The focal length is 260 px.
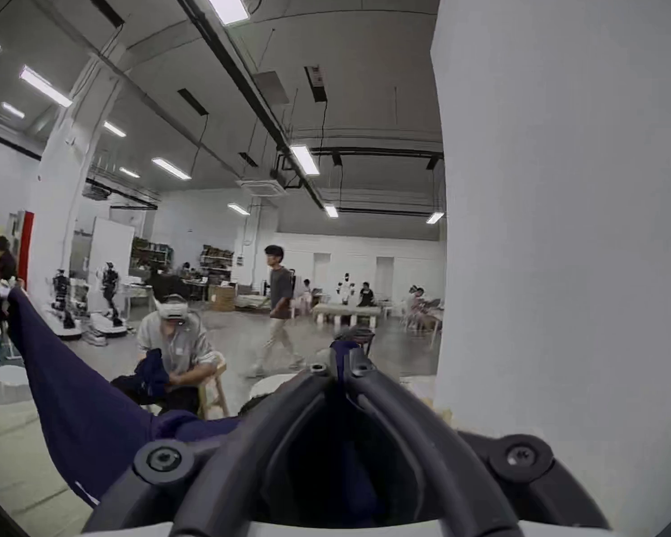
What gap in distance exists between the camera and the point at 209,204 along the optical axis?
383.67 inches

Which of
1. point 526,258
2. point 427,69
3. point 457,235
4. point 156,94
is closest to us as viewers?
point 526,258

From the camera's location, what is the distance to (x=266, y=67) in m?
3.955

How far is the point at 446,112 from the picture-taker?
124.8 cm

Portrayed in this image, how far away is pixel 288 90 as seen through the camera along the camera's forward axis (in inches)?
185.82

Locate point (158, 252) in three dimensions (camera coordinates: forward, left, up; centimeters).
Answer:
(975.1, 793.1, 51.7)

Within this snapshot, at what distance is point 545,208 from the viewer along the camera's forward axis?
463 millimetres

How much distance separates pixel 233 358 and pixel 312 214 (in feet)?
22.080

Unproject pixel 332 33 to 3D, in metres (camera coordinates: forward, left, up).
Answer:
(3.085, 0.084, 3.929)

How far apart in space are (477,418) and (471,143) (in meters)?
1.097

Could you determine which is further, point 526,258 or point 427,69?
point 427,69

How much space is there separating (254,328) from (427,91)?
6702 mm

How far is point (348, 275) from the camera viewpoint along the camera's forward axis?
9.130 meters

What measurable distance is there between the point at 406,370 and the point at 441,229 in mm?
6444

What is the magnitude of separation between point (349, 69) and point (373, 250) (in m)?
6.129

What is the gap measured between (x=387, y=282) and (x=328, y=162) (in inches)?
183.86

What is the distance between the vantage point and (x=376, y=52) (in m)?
3.443

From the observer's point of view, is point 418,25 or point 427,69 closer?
point 418,25

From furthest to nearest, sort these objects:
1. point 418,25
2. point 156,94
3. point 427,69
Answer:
point 156,94 → point 427,69 → point 418,25

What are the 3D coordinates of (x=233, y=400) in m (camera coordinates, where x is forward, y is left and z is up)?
(2.425, 1.101, -1.443)

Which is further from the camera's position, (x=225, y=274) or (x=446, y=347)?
(x=225, y=274)

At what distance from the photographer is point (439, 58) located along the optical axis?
3.952 ft

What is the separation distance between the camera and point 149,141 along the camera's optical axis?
637.4 centimetres
